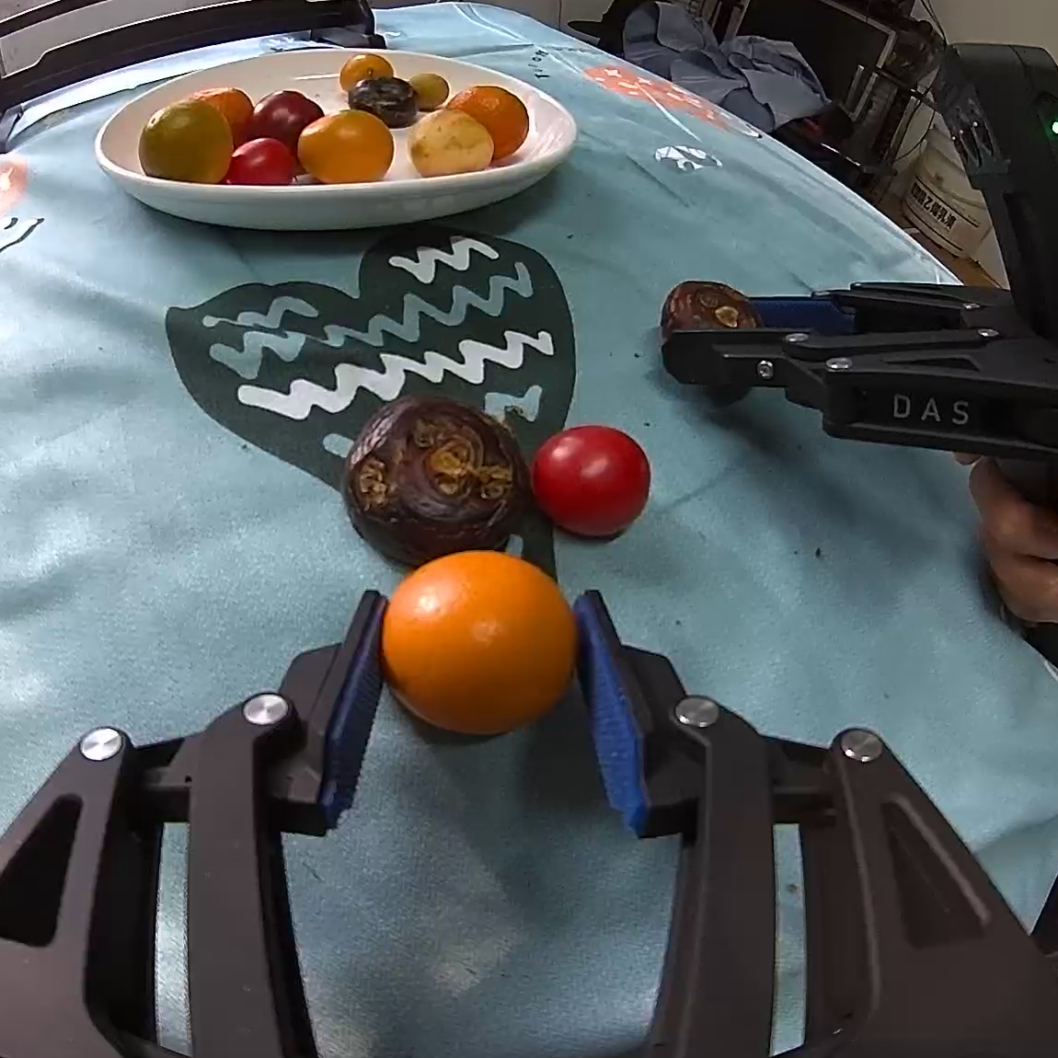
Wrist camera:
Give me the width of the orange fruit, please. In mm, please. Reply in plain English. Measured across, the orange fruit comes to 37 mm.
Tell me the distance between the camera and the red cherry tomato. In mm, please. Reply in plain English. The photo places the red cherry tomato at a depth of 138 mm.
